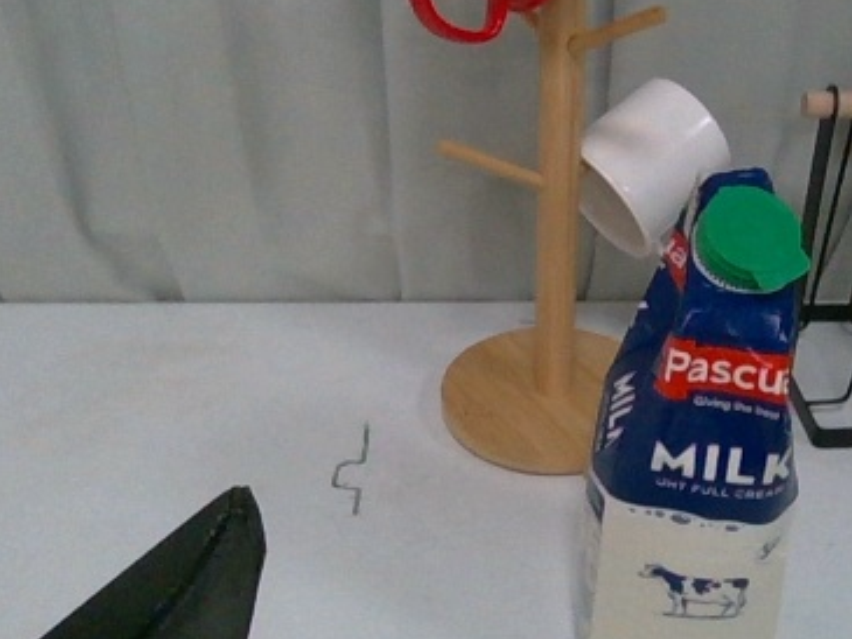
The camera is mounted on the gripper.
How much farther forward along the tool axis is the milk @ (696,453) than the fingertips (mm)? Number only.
149
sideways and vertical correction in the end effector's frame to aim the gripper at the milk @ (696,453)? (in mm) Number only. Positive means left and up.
(-40, -114)
